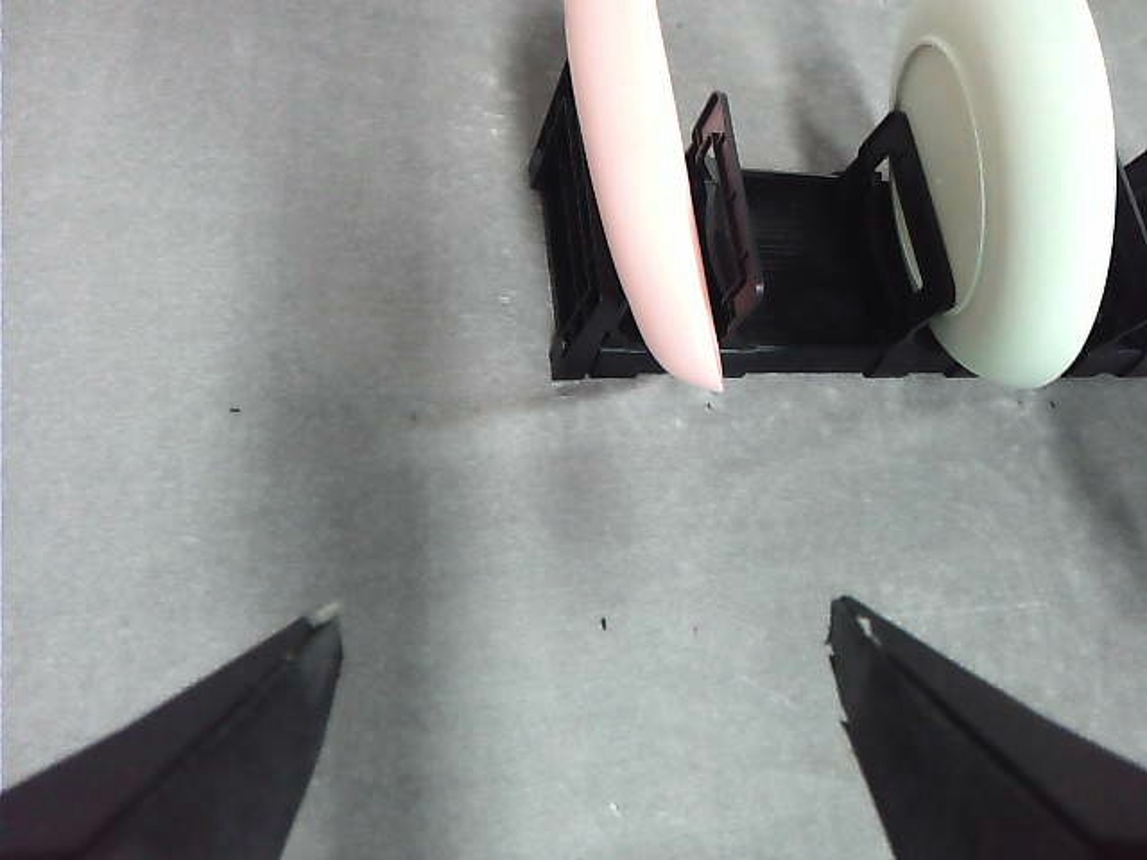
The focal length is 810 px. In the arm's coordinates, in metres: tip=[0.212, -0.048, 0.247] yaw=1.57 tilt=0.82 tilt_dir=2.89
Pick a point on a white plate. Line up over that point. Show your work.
White plate: pixel (1000, 81)
Going straight down, the gripper lands at: (446, 739)
Error right in the picture ≈ 0.168 m
Error up in the picture ≈ 0.211 m
Picture right, in the arm's axes = (cos(yaw), sin(yaw)) = (cos(1.57), sin(1.57)) = (0.001, 1.000)
Picture up, in the arm's axes = (-sin(yaw), cos(yaw)) = (-1.000, 0.001)
Move = error right × picture right + error up × picture up = 0.168 × (0.001, 1.000) + 0.211 × (-1.000, 0.001) = (-0.211, 0.168) m
New position = tip + move = (0.212, -0.048) + (-0.211, 0.168) = (0.001, 0.120) m
Distance to move = √((-0.211)² + 0.168²) = 0.270 m
Already lined up (within 0.02 m)? 0.270 ≥ 0.02, so no
